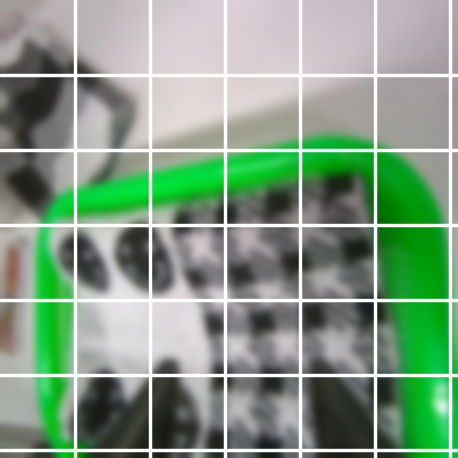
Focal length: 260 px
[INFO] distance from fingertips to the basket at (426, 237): 12.2 centimeters
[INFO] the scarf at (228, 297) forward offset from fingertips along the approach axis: 9.4 centimeters
